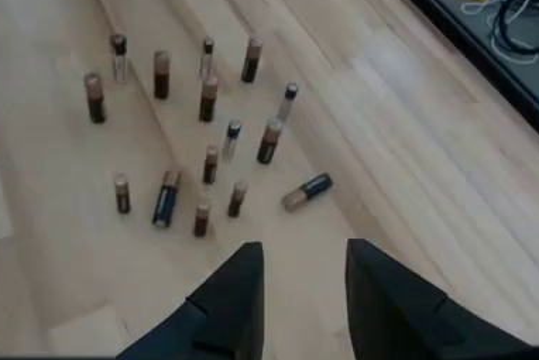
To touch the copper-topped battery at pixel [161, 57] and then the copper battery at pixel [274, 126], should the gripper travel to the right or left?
right
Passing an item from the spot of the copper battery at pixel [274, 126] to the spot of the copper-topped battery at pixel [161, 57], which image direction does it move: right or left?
left
